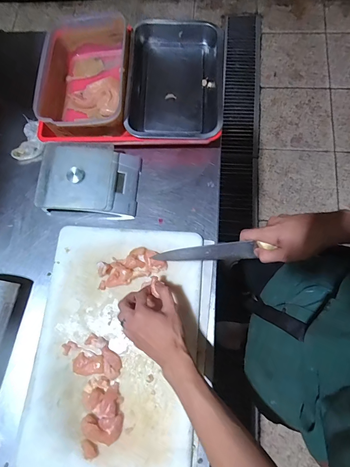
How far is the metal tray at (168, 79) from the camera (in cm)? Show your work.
Edge pixels: (174, 21), (174, 139)
Actual span: about 26.6 cm
Span in pixels = 139 - 21 = 118 px
Focal length: about 290 px
Distance = focal length * actual span / span in pixels = 290 * 26.6 / 118 = 65.4 cm
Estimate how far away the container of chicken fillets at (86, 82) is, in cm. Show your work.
Edge pixels: (80, 16), (80, 136)
Actual span: about 27.3 cm
Span in pixels = 136 - 16 = 120 px
Distance = focal length * actual span / span in pixels = 290 * 27.3 / 120 = 66.0 cm
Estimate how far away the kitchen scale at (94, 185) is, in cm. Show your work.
Edge pixels: (37, 180), (138, 180)
Actual span: about 21.5 cm
Span in pixels = 138 - 37 = 101 px
Distance = focal length * actual span / span in pixels = 290 * 21.5 / 101 = 61.7 cm
